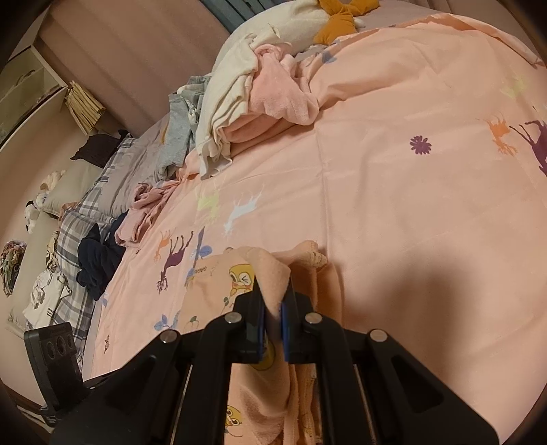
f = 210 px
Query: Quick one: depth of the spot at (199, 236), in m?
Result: 0.33
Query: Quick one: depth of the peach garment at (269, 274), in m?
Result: 0.11
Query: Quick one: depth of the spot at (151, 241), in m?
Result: 0.43
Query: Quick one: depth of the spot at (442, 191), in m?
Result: 0.14
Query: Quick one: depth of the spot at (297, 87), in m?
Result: 0.26
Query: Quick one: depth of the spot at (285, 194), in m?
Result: 0.26
